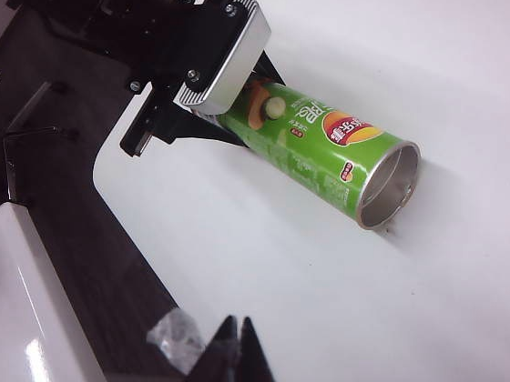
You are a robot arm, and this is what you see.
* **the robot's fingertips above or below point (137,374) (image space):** above
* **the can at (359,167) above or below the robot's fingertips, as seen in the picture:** above
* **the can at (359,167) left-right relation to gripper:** right
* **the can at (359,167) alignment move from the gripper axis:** right 2.1 in; down 1.9 in
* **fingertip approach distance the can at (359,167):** 5.7 in
